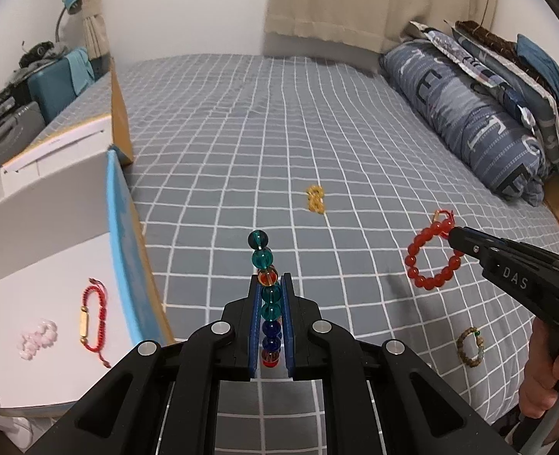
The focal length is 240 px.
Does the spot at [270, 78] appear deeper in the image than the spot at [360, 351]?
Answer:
Yes
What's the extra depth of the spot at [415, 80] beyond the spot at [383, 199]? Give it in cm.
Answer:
About 31.0 cm further away.
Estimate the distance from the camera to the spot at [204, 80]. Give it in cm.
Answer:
72.8 cm, roughly.
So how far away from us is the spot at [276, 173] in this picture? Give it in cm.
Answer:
Looks like 39.2 cm.
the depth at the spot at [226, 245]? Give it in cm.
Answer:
I'd estimate 28.0 cm.
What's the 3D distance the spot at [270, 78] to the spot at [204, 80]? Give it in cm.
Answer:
I get 24.8 cm.
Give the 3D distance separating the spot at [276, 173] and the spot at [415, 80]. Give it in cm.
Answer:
Close to 78.9 cm.
